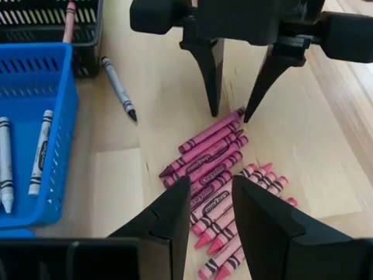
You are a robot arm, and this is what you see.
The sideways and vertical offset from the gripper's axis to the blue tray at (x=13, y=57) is 164mm to the left and 47mm up.
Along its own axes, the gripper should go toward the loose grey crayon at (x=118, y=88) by 84mm to the left and 16mm up.
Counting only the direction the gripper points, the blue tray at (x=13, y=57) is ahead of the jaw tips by 133mm.
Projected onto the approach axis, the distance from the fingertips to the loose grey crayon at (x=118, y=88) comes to 165mm.
